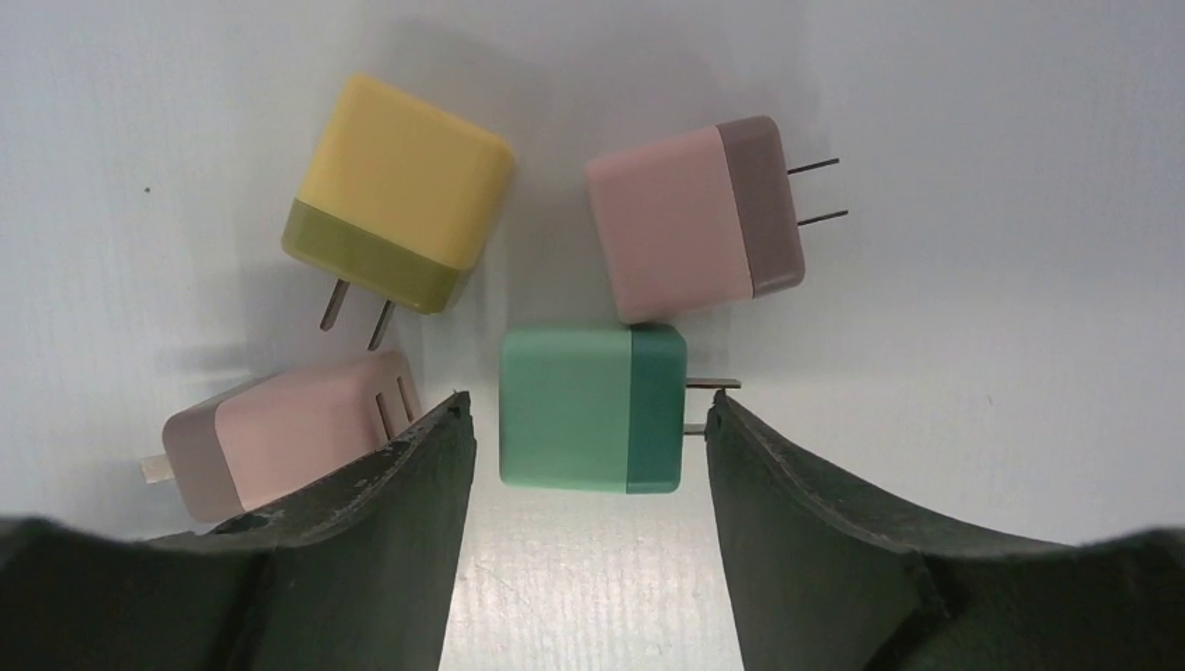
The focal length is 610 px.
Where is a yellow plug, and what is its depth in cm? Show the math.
Pixel: (405, 185)
Endpoints: (303, 183), (475, 261)
Span in the image = √((475 − 303)² + (261 − 183)²) = 189 px
Actual span ≈ 4.2 cm
Distance from the camera = focal length × actual span ÷ span in the image = 610 × 4.2 ÷ 189 = 13.6 cm
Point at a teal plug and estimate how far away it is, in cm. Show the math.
Pixel: (594, 383)
Endpoints: (619, 326), (619, 492)
Span in the image = 492 − 326 = 166 px
Actual span ≈ 4.1 cm
Distance from the camera = focal length × actual span ÷ span in the image = 610 × 4.1 ÷ 166 = 15.1 cm
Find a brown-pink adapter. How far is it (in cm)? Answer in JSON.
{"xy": [277, 432], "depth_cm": 13.1}
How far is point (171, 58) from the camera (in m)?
0.155
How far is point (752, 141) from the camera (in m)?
0.137
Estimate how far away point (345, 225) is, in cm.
13.7
